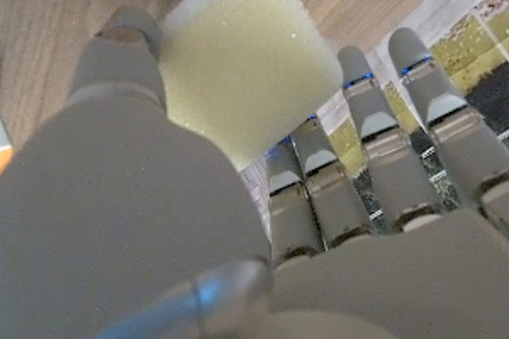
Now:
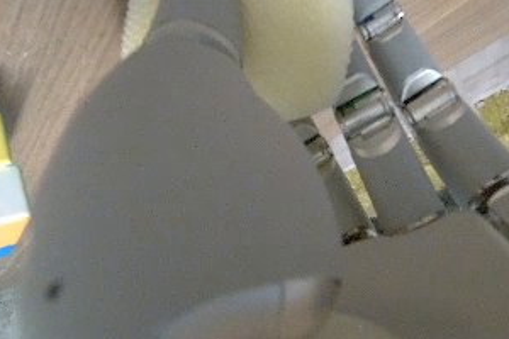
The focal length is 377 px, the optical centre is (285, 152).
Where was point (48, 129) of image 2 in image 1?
[24, 108]
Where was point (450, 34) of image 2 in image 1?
out of view
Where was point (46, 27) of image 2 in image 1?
out of view
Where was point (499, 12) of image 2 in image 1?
out of view
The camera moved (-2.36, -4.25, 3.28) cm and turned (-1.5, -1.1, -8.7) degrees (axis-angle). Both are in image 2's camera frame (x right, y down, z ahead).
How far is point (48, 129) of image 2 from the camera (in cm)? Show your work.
Match in image 1: (24, 108)
Lens distortion: small
With the camera's turn undone = (24, 108) rotated by (1.5, 1.1, 8.7) degrees = (44, 60)
Shift in y = 60 - 129 = -69 px
Pixels from centre = 60 - 152 = -92 px
Depth = (focal length × move down - pixels from centre × move ahead) / shift = (377 × (-4.25) - (-92) × 3.28) / (-69) = (-1602.25 - (-301.76)) / (-69) = -1300.49 / (-69) = 18.8 cm
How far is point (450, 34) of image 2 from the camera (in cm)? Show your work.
Match in image 1: out of view, so can't triangulate
Depth by eye ≈ 31.3 cm
